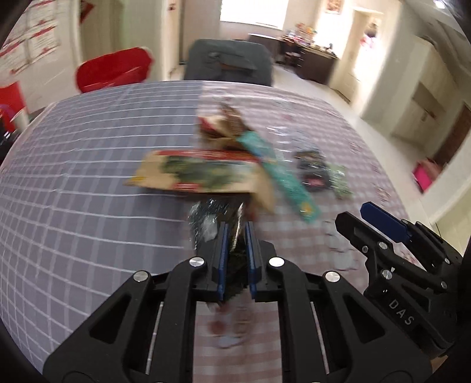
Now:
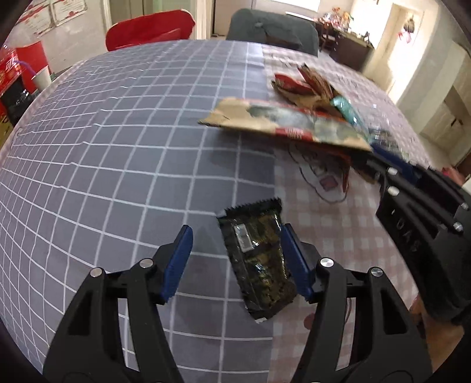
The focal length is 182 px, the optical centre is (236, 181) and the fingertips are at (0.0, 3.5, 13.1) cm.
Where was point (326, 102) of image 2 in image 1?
[234, 141]
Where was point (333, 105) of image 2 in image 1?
[240, 143]
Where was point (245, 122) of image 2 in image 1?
[155, 180]
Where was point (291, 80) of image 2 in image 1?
[207, 124]
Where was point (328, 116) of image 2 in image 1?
[233, 157]
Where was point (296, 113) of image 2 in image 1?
[200, 162]
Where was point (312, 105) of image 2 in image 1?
[223, 147]
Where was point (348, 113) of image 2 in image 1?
[253, 147]
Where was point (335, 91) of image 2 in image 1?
[247, 127]
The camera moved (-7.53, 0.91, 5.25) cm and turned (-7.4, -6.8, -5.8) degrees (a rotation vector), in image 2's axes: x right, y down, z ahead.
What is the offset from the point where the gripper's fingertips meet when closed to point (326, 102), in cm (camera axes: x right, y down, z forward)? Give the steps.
Match in image 1: (234, 141)
Lens distortion: too large to triangulate
Estimated depth ≈ 18.4 cm
Right of the camera ≈ 10.7 cm
Down from the camera ≈ -9.5 cm
Offset = (right, down, depth) − fingertips = (10.7, -9.5, 18.4) − (0.0, 3.5, 13.1) = (10.7, -13.0, 5.3) cm
Between the fingers? no
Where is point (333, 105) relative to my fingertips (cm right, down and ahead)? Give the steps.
Match in image 1: (240, 143)
Lens distortion: too large to triangulate
Estimated depth ≈ 17.9 cm
Right of the camera ≈ 11.4 cm
Down from the camera ≈ -9.0 cm
Offset = (right, down, depth) − fingertips = (11.4, -9.0, 17.9) − (0.0, 3.5, 13.1) = (11.4, -12.5, 4.8) cm
Between the fingers? no
